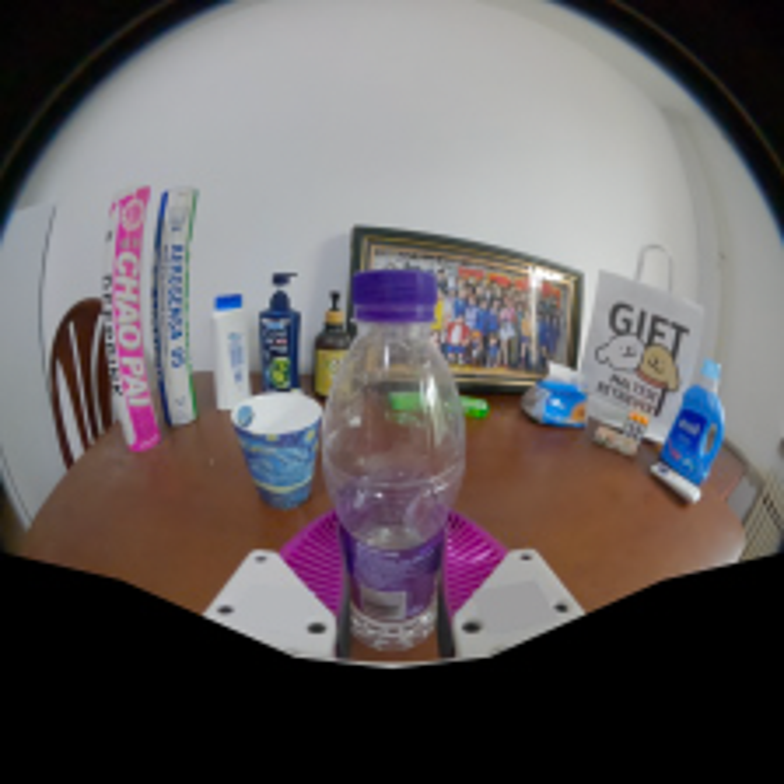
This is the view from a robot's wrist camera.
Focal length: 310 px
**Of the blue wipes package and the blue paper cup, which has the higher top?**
blue paper cup

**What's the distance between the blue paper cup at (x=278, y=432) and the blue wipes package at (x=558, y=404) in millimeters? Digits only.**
523

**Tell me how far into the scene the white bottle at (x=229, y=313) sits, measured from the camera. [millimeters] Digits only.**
443

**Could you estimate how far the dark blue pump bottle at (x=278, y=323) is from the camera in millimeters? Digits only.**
494

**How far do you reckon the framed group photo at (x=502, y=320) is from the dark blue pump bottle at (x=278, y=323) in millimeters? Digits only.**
492

